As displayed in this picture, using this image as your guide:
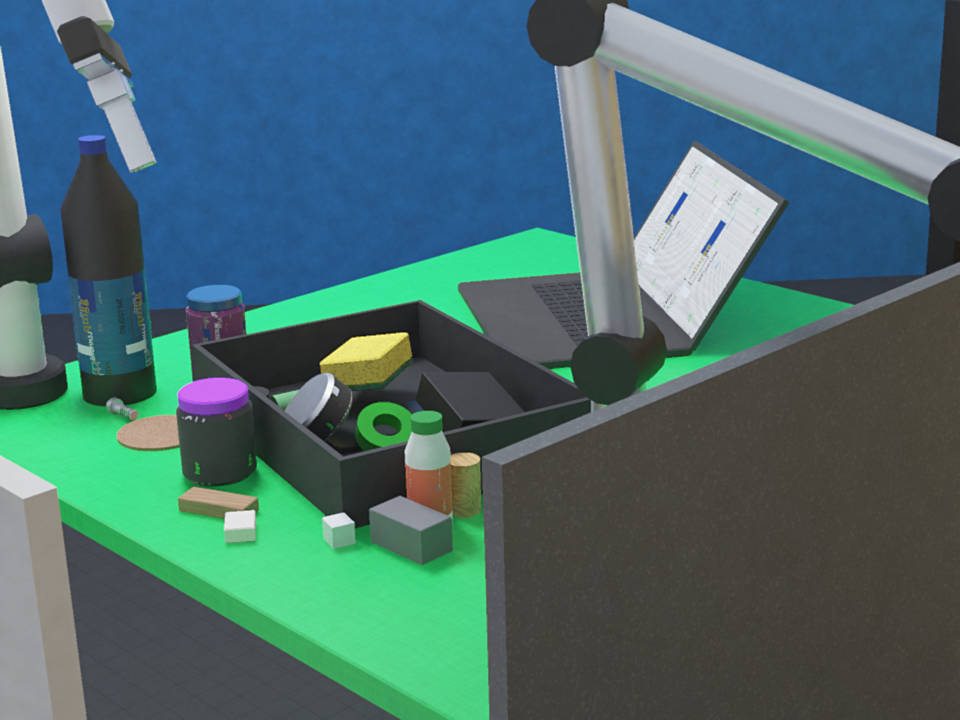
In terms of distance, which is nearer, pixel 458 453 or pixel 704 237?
pixel 458 453

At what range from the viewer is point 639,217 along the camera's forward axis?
509.5 cm

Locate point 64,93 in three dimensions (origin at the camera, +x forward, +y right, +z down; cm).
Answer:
(484.1, -125.7, -80.6)

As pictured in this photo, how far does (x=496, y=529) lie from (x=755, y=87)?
1.568 feet

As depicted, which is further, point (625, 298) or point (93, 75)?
point (625, 298)

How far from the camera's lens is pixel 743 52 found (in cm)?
493.7

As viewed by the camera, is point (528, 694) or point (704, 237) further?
point (704, 237)

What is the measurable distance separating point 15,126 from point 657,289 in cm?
323.7

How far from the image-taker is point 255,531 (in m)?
1.551

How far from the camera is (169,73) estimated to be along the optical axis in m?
4.842

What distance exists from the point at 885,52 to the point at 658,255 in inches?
120.46

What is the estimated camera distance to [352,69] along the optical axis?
4875mm

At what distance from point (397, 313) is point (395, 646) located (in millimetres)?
697

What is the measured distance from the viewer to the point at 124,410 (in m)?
1.836

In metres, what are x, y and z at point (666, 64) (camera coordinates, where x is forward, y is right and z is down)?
(1.385, 0.161, -0.256)

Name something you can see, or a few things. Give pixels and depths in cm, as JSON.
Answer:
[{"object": "laptop", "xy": [671, 260], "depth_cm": 215.2}, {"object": "box", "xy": [411, 530], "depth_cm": 148.0}]

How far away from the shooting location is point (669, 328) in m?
2.058

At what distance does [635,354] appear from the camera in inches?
58.35
